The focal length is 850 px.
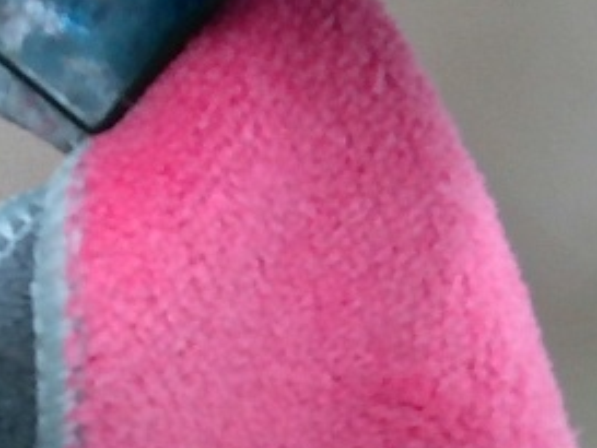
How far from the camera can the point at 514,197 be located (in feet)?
2.35

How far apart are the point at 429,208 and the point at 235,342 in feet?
0.10

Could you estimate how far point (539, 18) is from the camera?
2.899 feet

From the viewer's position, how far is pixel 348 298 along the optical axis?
10.8cm

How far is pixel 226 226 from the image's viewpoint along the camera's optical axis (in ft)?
0.34

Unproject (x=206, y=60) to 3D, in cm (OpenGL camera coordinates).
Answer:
(-1.2, 2.0, -10.8)

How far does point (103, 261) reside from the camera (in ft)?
0.33

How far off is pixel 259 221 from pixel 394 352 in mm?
23

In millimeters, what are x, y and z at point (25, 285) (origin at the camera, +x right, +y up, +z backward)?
(-35, -8, -105)

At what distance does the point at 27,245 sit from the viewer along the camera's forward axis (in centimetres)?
10.1

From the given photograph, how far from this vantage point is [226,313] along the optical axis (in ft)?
0.34

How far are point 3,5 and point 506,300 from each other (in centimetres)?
7.4

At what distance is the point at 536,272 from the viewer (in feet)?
2.24

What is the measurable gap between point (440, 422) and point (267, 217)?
0.109 feet

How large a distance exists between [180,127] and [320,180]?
19 mm

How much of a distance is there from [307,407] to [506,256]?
3.2 cm

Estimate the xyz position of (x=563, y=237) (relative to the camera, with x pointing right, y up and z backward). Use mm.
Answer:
(210, -13, -723)

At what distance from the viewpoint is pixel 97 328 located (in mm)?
99
